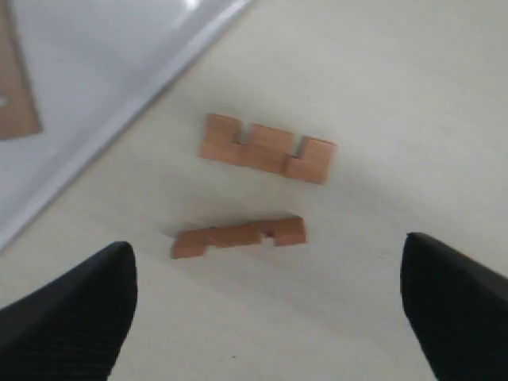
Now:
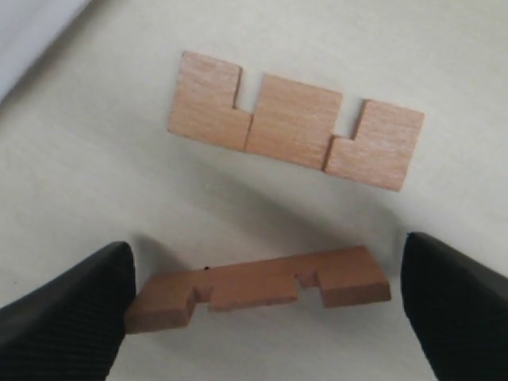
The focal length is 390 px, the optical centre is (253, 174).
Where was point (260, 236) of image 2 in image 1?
[250, 210]
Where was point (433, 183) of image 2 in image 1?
[342, 180]
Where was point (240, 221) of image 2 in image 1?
[239, 202]
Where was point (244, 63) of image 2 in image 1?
[241, 119]
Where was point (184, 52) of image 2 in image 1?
[209, 114]
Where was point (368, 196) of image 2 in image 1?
[308, 187]
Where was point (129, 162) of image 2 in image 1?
[178, 171]
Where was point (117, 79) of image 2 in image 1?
[171, 127]
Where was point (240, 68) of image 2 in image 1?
[239, 121]
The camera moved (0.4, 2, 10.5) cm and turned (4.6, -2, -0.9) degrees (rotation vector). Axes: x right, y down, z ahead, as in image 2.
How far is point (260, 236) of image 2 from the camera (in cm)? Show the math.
Same point in image 1: (250, 210)
Lens distortion: small
With the camera's turn undone = (250, 210) rotated by (-4.6, 2, 0.9) degrees = (263, 242)
Parallax in y = 242 - 236 = 6 px, too small to triangulate
Depth ≈ 13.0 cm
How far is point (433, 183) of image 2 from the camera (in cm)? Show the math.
Same point in image 1: (342, 180)
Lens distortion: small
With the camera's turn undone = (342, 180) rotated by (-4.6, 2, 0.9) degrees = (357, 213)
Parallax in x = 357 - 433 = -76 px
Pixels from centre = 357 - 253 = 104 px
Depth = (focal length * move right - pixels from centre * move ahead) / parallax = (390 * 0.4 - 104 * 10.5) / (-76) = (156 - 1092) / (-76) = -936 / (-76) = 12.3 cm
